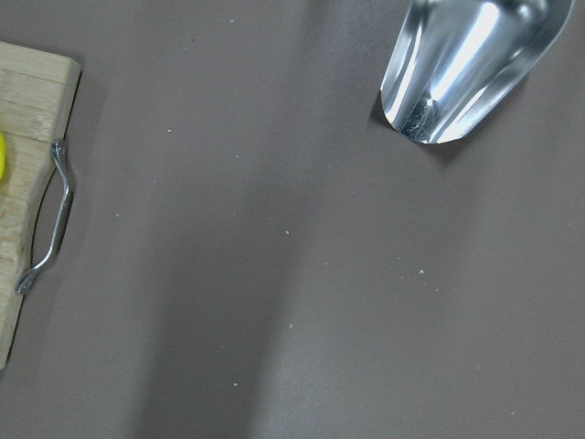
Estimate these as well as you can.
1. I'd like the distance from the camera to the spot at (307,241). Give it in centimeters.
30.5 cm
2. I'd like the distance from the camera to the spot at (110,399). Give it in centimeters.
30.9 cm
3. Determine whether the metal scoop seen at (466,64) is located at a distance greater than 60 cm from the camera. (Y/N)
N
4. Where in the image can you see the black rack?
I can't see the black rack here.
